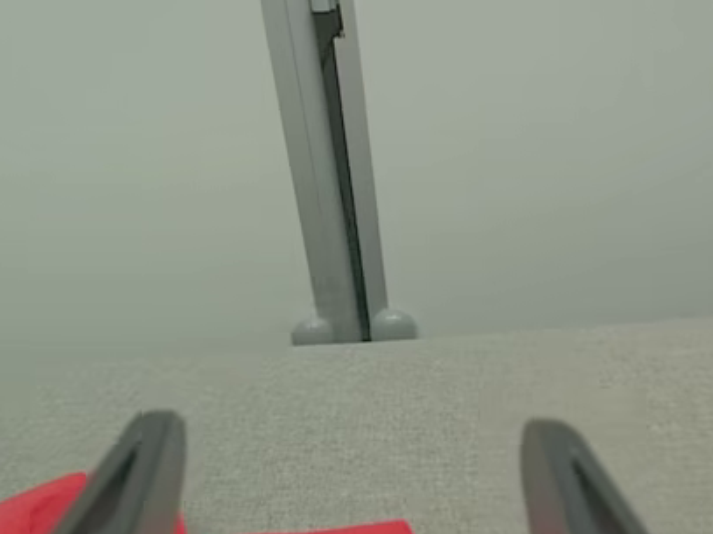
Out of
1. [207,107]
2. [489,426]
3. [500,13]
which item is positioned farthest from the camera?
[207,107]

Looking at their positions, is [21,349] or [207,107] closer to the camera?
[207,107]

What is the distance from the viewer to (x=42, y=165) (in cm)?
73.7

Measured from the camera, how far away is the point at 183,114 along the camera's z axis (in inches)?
27.66

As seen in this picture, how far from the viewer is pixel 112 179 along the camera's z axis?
2.404 ft

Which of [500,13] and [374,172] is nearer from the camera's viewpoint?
[500,13]

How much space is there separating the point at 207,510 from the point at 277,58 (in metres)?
0.439

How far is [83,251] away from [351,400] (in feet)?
1.478

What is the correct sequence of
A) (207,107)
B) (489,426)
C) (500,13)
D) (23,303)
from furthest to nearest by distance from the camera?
(23,303)
(207,107)
(500,13)
(489,426)

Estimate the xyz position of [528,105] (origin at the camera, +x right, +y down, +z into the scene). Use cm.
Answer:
(12.7, -11.8, 66.4)

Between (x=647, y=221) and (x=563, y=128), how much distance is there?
0.328 feet

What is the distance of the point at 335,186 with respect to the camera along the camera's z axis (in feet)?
2.355

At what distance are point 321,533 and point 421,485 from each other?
0.048 m

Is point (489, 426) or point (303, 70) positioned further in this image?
point (303, 70)

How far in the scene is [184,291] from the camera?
0.763 meters

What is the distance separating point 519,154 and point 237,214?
232 mm

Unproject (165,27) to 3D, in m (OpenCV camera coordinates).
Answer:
(-0.144, -0.178, 0.679)

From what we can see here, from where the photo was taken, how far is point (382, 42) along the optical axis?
0.662 meters

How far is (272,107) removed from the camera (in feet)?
2.267

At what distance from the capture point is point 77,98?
0.711 metres

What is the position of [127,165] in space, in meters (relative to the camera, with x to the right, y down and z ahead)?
(-0.189, -0.082, 0.726)

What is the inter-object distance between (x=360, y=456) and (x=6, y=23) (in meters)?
0.520

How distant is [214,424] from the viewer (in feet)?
1.242
